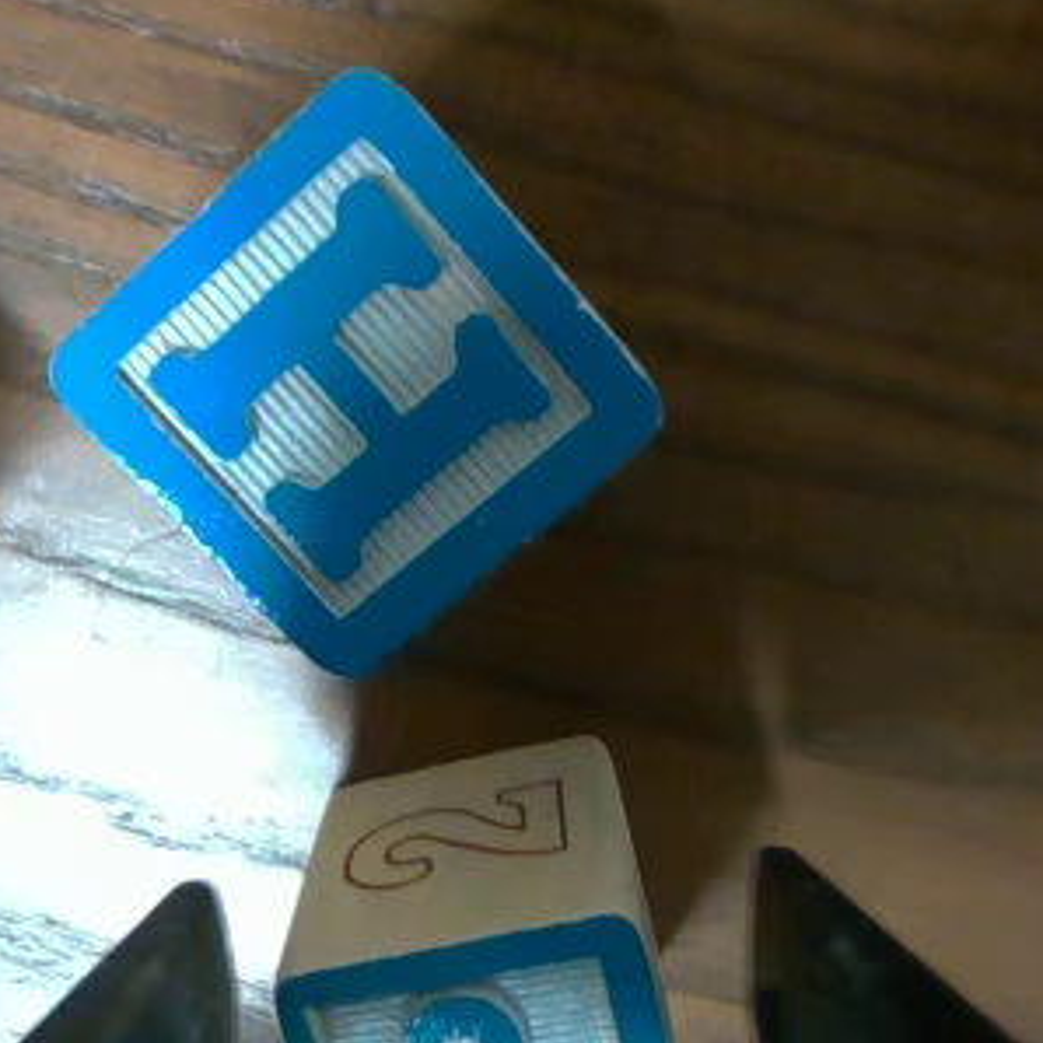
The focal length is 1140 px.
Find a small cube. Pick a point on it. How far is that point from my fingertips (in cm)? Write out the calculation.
Where the fingertips would meet: pixel (452, 966), depth: about 9.5 cm
Small cube: pixel (470, 978), depth: about 8.1 cm
Ahead = object depth - fingertip depth = 8.1 - 9.5 = -1.4 cm
Right of the fingertips: about 0.1 cm
Down from the fingertips: about -0.4 cm
Distance = sqrt(ahead^2 + right^2 + down^2) = sqrt((-1.4)^2 + 0.1^2 + (-0.4)^2) = 1.5 cm
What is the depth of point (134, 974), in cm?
7.6
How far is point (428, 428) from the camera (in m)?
0.07
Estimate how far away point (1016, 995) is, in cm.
11.8
